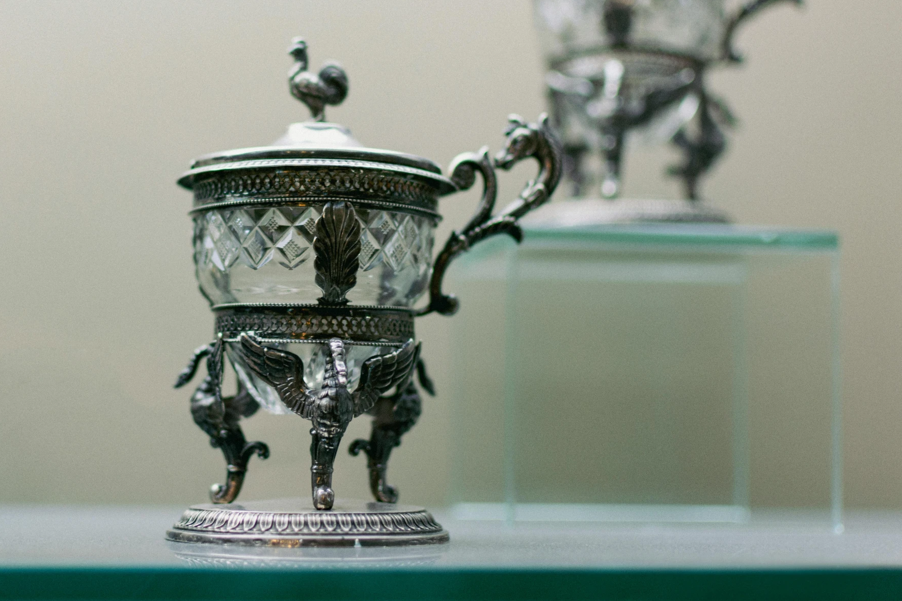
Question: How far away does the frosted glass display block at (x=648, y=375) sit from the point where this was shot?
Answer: 74.3 cm.

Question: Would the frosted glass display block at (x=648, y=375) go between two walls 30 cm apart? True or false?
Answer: True.

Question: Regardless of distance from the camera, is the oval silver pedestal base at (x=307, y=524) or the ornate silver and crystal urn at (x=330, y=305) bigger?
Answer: The ornate silver and crystal urn.

